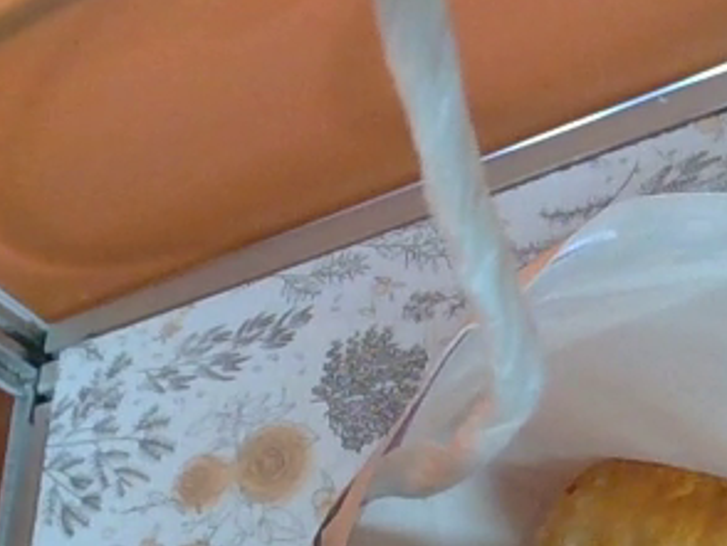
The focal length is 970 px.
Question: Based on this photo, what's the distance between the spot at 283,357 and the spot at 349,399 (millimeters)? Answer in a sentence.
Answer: My estimate is 50 mm.

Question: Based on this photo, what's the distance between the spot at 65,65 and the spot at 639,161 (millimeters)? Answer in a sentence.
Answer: My estimate is 276 mm.

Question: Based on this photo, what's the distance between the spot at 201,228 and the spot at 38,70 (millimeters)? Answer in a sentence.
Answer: My estimate is 139 mm.

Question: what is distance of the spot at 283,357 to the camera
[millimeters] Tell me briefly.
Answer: Estimated at 488 mm.

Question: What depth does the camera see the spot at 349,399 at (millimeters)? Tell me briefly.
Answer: Somewhere near 455 mm.

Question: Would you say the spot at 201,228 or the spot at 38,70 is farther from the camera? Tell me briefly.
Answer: Probably the spot at 201,228.

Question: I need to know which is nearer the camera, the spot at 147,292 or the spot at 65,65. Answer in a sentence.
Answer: The closer one is the spot at 65,65.

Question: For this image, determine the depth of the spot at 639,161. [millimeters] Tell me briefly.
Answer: Approximately 453 mm.

